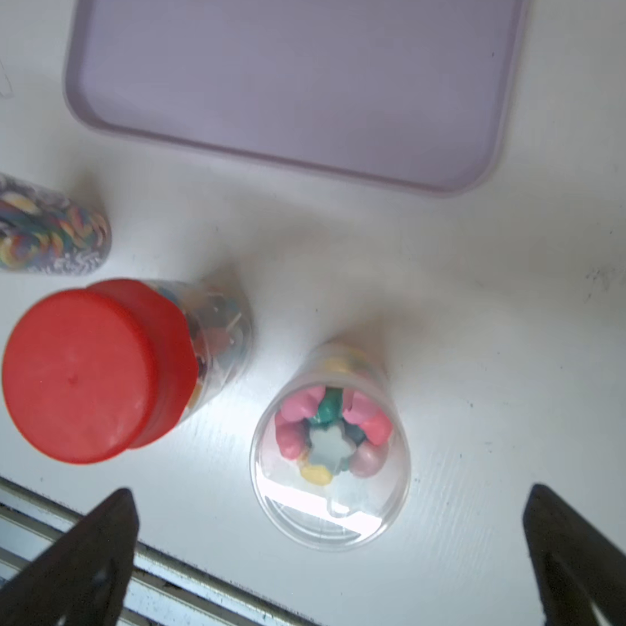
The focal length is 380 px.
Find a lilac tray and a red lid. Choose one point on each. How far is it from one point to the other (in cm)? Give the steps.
Lilac tray: at (344, 70), depth ≈ 26.6 cm
Red lid: at (100, 361), depth ≈ 15.0 cm
Offset across the image ≈ 20.1 cm
Depth offset = 26.6 − 15.0 = 11.6 cm
Total distance = √(offset across the image² + depth offset²) = √(20.1² + 11.6²) = 23.2 cm
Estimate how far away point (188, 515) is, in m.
0.278
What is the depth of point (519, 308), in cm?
25.9
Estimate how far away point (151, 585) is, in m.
0.278
